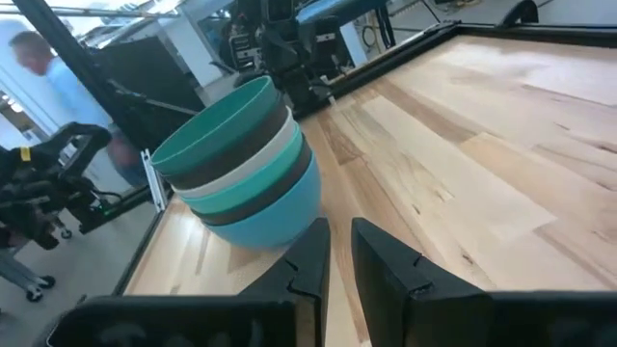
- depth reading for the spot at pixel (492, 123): 37.0 cm
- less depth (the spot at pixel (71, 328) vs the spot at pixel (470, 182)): the spot at pixel (71, 328)
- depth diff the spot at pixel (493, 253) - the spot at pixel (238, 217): -5.8 cm
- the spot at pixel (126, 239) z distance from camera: 61.4 cm
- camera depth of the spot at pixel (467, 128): 38.6 cm
